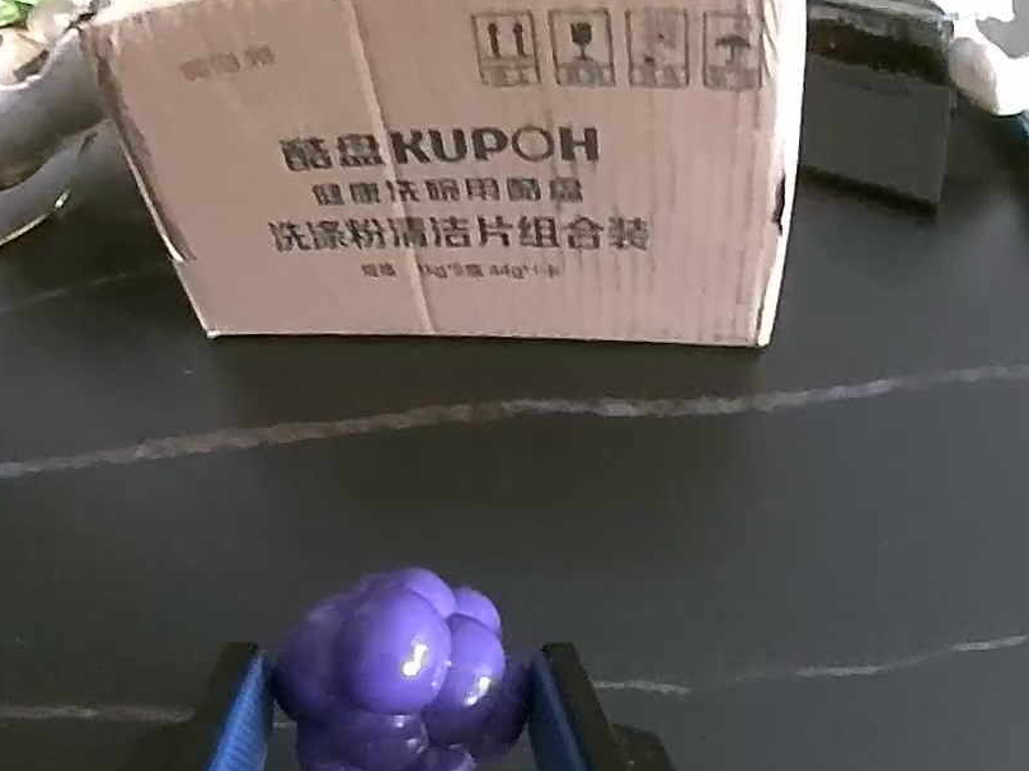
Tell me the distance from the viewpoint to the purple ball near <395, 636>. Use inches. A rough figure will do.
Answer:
4 in
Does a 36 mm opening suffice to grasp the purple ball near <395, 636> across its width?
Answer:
Yes
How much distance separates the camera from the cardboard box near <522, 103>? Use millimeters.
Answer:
215 mm
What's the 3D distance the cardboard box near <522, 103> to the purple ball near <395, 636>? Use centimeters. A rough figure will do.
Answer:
18 cm
